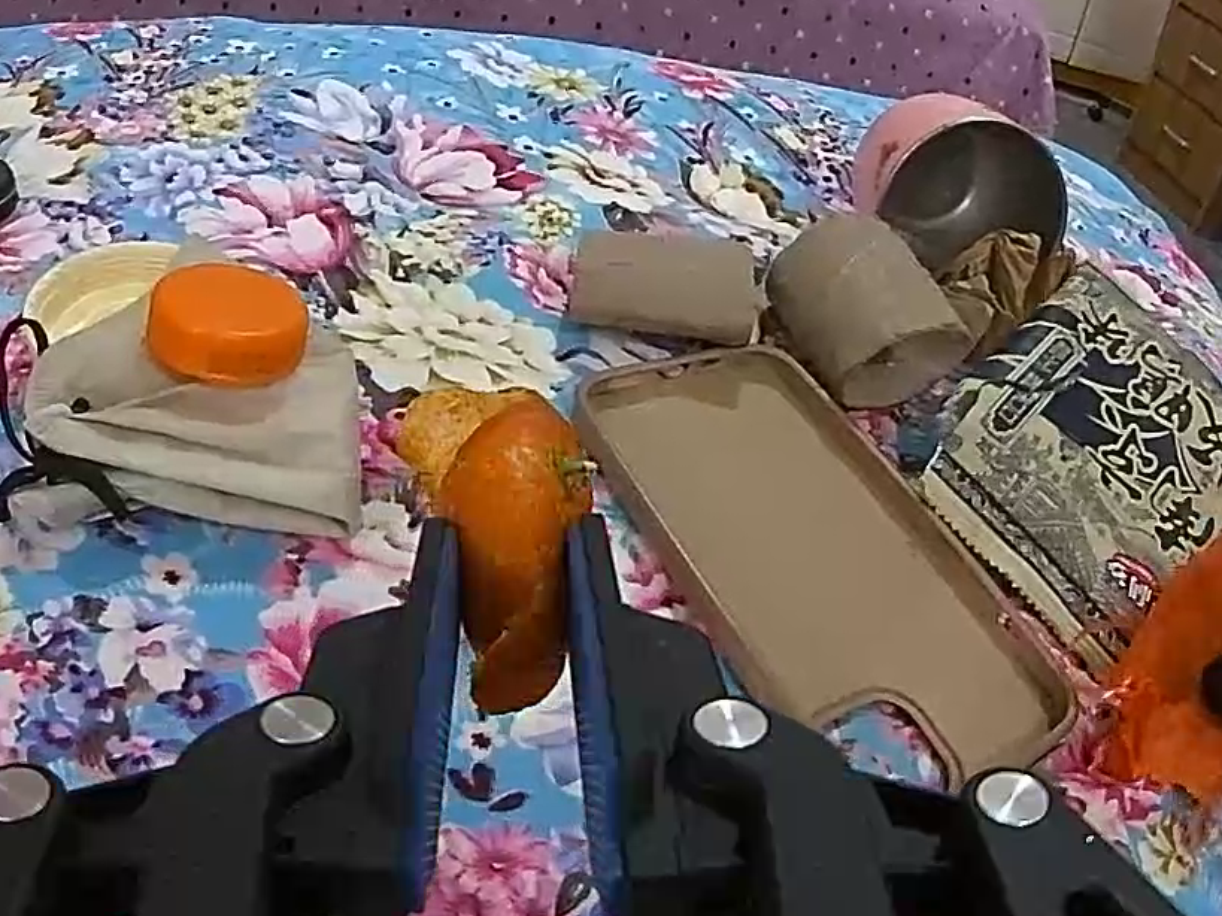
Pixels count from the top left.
> If I flick the orange lid sideways toward whichever left-or-right border of the image is closest, does it go right or left?
Left.
> Pushing the orange lid rightward: does that bring it nearer the image centre?
Yes.
